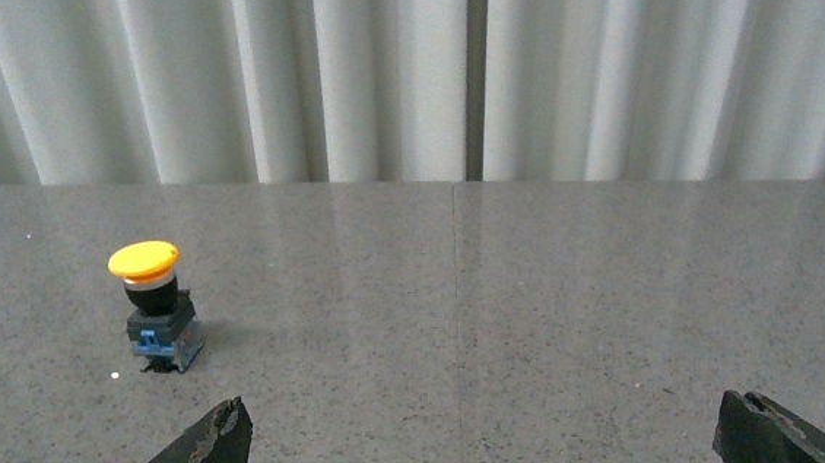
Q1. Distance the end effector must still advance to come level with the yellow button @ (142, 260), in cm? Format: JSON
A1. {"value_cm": 21.8}

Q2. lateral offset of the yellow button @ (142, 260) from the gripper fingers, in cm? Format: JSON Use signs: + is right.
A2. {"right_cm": -16.8}

